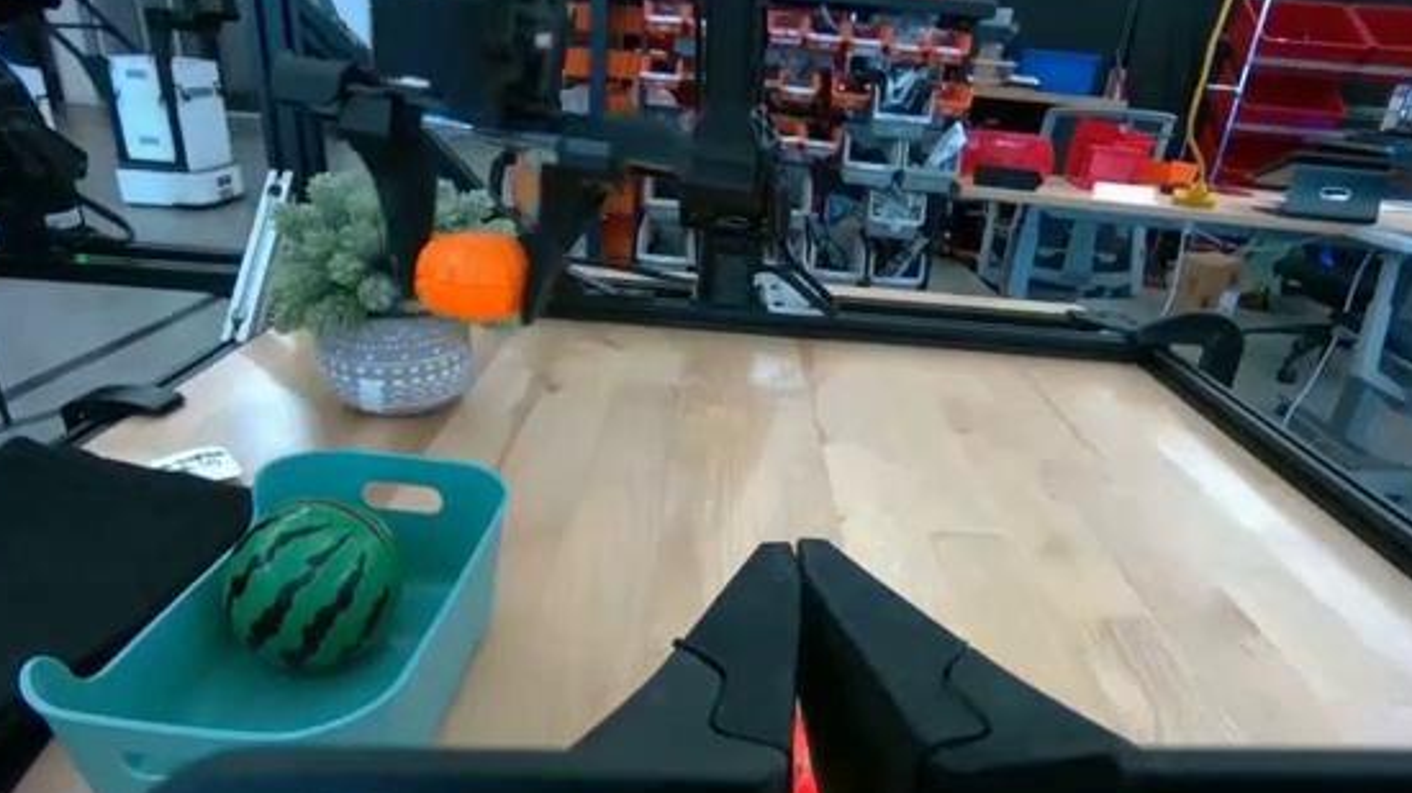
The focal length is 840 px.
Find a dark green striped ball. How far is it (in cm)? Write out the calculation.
Position in the image: (314, 573)
Opposite edges: (313, 501), (313, 668)
Apparent size = 668 - 501 = 167 px
Real size: about 5.8 cm
Distance from the camera = focal length * real size / apparent size = 840 * 5.8 / 167 = 29.2 cm
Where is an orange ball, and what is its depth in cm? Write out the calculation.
Position in the image: (476, 263)
Opposite edges: (417, 277), (525, 277)
Apparent size = 525 - 417 = 108 px
Real size: about 4.7 cm
Distance from the camera = focal length * real size / apparent size = 840 * 4.7 / 108 = 36.6 cm
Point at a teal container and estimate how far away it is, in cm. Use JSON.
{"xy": [188, 699], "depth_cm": 27.9}
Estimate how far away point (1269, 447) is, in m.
0.538
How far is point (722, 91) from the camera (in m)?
0.625
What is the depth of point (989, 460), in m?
0.515
